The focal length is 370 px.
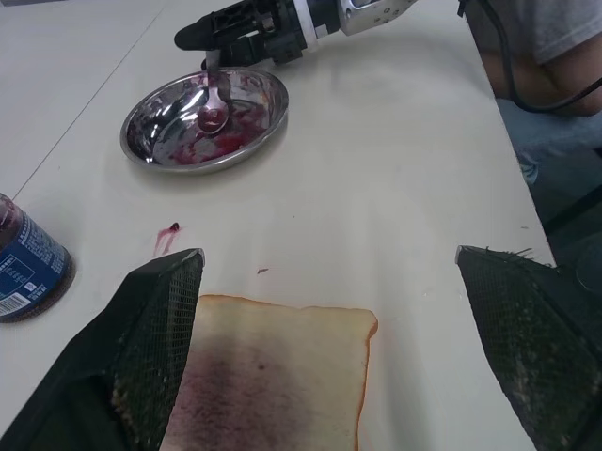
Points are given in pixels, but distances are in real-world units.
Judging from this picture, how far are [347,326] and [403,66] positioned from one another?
0.848 ft

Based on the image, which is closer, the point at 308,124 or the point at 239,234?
the point at 239,234

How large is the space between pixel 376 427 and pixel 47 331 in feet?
0.631

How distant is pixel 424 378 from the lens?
0.576 feet

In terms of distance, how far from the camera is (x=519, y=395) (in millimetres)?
74

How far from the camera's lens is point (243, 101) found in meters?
0.321

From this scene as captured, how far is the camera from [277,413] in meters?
0.164

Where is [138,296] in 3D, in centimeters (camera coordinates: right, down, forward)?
(-3.0, 1.3, 6.8)

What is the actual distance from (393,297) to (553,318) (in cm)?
14.2

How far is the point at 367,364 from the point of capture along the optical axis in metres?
0.182

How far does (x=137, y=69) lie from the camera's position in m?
0.414

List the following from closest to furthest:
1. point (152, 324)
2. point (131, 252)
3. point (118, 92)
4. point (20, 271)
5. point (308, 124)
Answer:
point (152, 324) < point (20, 271) < point (131, 252) < point (308, 124) < point (118, 92)

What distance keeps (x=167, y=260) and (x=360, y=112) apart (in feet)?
0.847

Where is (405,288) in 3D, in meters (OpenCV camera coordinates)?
(0.058, 0.034, 0.205)

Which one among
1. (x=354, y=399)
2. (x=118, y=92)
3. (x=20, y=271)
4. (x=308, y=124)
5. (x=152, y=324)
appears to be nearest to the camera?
(x=152, y=324)

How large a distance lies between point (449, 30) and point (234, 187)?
0.918 ft

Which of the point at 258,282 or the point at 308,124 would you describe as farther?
the point at 308,124

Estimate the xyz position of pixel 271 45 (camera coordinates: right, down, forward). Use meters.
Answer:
(-0.025, -0.161, 0.329)

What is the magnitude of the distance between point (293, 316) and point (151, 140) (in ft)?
0.670

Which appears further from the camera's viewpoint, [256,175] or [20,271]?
[256,175]

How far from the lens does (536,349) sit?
0.068 metres

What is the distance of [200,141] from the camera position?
0.302m

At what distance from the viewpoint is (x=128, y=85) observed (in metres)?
0.393
